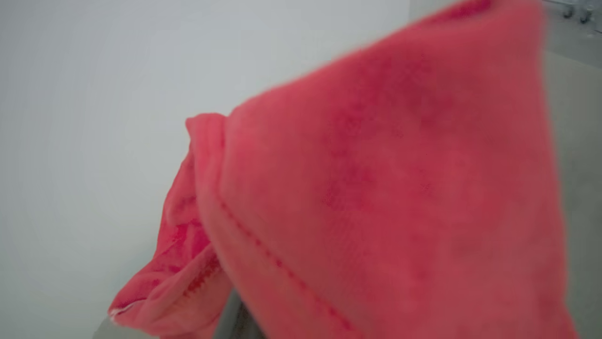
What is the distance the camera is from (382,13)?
0.530m

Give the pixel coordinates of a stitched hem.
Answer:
(277,262)
